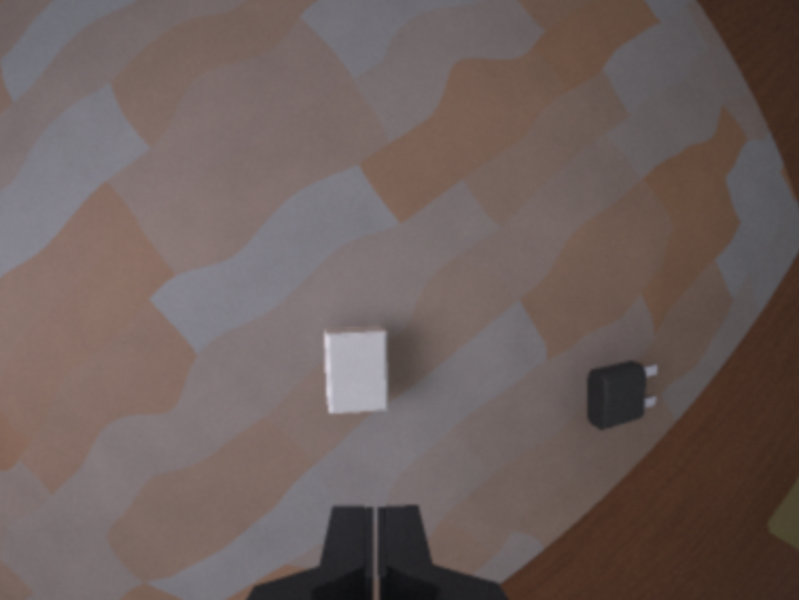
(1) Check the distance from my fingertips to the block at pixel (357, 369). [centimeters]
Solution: 10.0
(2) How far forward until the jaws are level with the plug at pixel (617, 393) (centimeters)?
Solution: 11.9
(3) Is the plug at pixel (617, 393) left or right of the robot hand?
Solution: right
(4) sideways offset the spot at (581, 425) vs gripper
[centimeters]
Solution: right: 13.8
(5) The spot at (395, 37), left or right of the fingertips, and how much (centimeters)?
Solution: right: 1.2
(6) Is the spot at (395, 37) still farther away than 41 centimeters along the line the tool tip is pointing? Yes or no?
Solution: no
